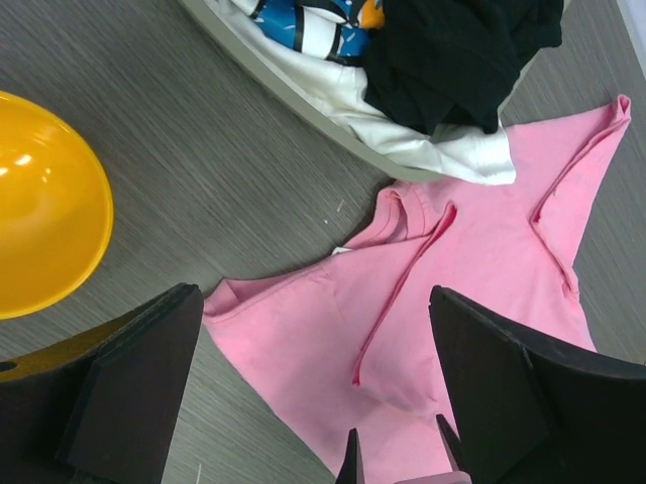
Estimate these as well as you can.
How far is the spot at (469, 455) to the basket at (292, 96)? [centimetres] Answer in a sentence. The distance from the spot at (469, 455) to the basket at (292, 96) is 19.9 centimetres.
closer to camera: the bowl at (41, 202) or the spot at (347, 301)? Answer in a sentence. Weighing the bowl at (41, 202) against the spot at (347, 301) for camera distance, the nearer is the bowl at (41, 202).
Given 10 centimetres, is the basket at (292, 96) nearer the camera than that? no
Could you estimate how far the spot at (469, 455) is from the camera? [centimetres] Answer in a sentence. The camera is separated from the spot at (469, 455) by 11.0 centimetres.
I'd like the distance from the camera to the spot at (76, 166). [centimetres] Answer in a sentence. The spot at (76, 166) sits 22.3 centimetres from the camera.
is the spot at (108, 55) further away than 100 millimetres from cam yes
